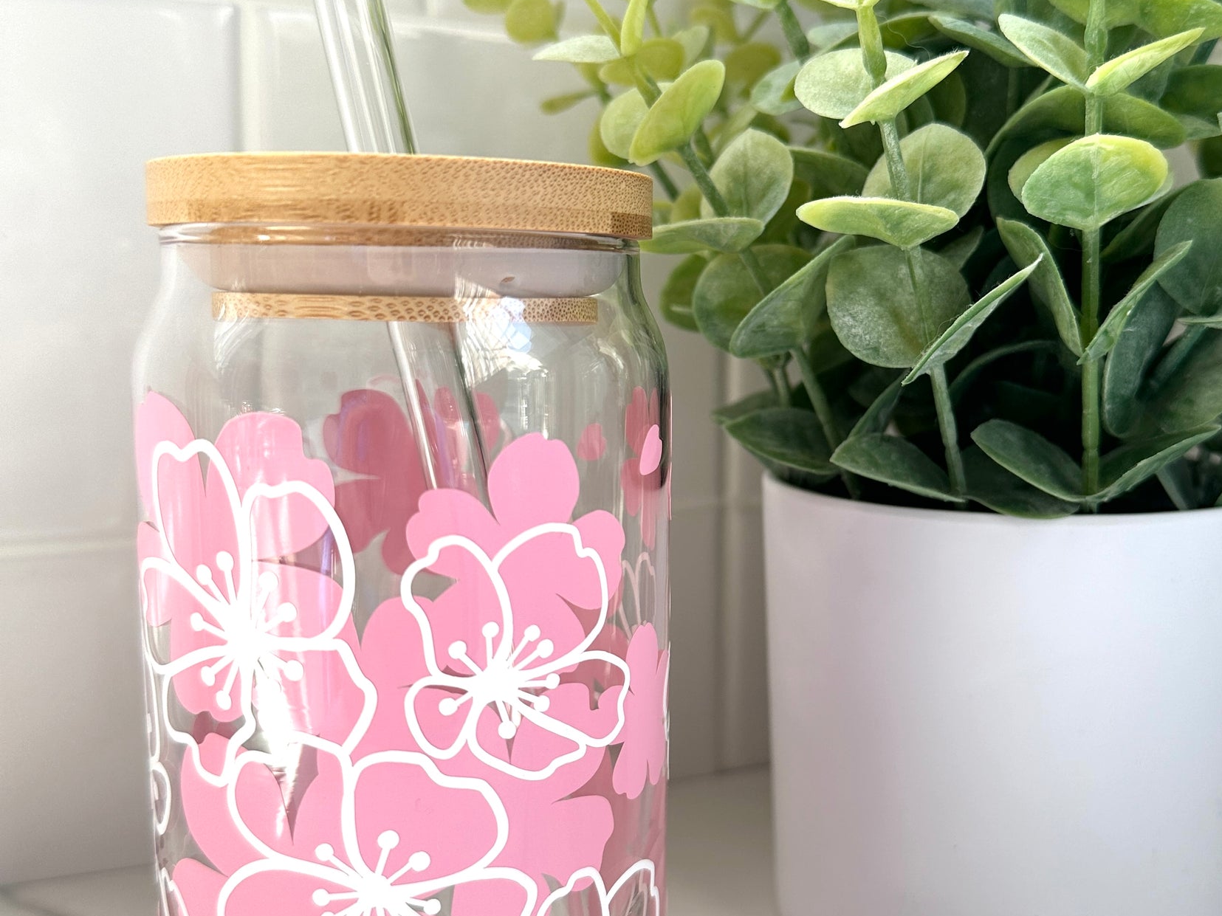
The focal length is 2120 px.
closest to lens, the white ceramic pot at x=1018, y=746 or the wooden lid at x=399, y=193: wooden lid
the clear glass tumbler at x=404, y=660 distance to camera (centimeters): 29.1
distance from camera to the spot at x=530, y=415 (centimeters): 30.4
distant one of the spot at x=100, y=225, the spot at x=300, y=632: spot at x=100, y=225
